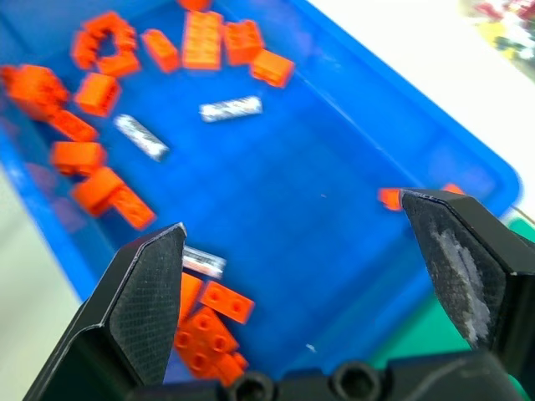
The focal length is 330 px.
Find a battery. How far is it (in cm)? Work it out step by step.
Pixel: (244, 106)
Opposite edges: (201, 114), (261, 103)
Apparent span = √((261 - 201)² + (114 - 103)²) = 61 px
Physical span ≈ 4.9 cm
Depth = focal length · physical span / apparent span = 330 · 4.9 / 61 = 26.5 cm
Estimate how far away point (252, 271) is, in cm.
22.0
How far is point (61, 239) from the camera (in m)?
0.165
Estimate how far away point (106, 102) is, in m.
0.260
